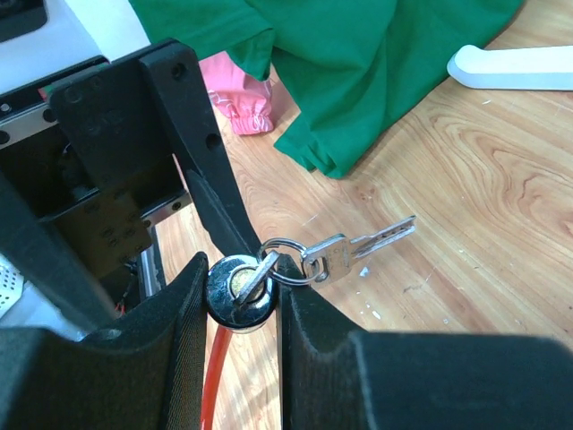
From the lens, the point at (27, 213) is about 13.7 centimetres away.
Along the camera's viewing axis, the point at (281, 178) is 48.1 centimetres out.
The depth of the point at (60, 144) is 15.2 centimetres.
